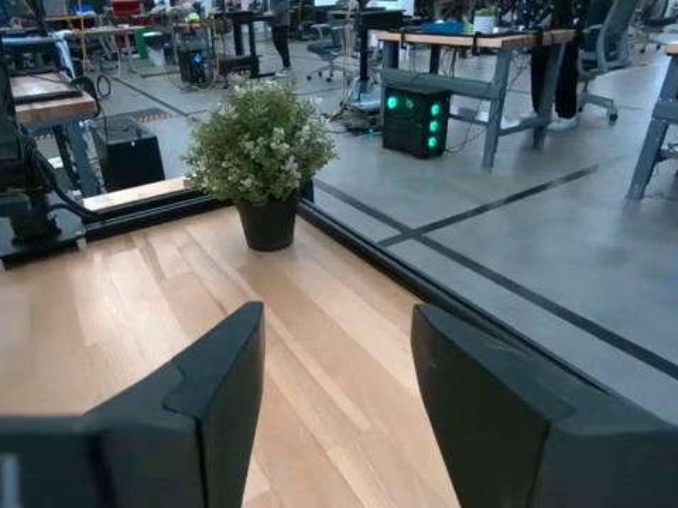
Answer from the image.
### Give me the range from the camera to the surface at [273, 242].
Approximately 61.3 centimetres

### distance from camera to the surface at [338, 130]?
Approximately 429.9 centimetres

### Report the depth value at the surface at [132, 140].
Approximately 215.9 centimetres

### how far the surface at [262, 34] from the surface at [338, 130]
Approximately 206.1 centimetres

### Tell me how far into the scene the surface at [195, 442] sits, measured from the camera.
Approximately 5.9 centimetres

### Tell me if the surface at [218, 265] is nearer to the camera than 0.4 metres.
No

